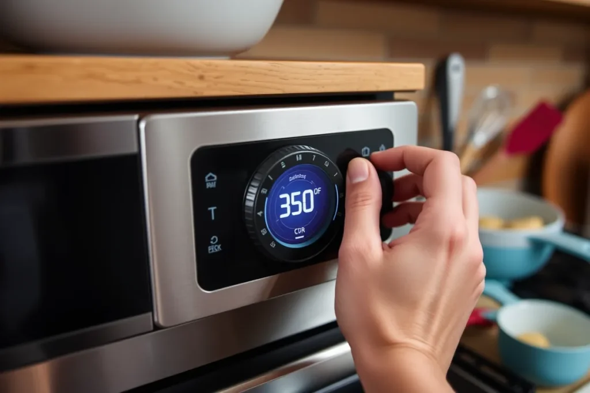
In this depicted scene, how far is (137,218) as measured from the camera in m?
0.36

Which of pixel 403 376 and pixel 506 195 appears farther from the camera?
pixel 506 195

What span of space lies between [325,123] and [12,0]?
0.26m

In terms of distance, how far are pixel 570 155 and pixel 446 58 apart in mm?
498

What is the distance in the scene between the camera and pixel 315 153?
425 millimetres

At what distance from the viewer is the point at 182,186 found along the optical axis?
369 mm

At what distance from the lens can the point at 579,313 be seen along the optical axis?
2.24 feet

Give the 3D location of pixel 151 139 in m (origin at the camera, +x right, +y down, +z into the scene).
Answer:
(-0.11, -0.04, 0.35)

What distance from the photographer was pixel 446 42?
1.02 metres

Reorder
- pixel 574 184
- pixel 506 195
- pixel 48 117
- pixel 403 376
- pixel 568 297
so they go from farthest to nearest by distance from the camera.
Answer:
pixel 574 184
pixel 506 195
pixel 568 297
pixel 403 376
pixel 48 117

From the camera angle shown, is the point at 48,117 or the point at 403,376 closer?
the point at 48,117

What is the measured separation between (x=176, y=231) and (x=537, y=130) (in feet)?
3.43

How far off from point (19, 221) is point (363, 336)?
0.28 m

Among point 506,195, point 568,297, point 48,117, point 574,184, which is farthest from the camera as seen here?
point 574,184

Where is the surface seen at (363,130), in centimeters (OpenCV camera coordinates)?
(7, -6, 46)

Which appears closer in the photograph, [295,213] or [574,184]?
[295,213]

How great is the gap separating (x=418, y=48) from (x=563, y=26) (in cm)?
57

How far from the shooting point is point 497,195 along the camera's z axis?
3.51ft

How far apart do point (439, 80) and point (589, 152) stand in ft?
1.80

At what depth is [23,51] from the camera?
43cm

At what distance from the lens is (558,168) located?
4.04 ft

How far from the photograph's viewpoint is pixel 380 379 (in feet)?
1.28

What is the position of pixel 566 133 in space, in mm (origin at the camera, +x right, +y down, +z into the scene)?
(694, -160, 1228)
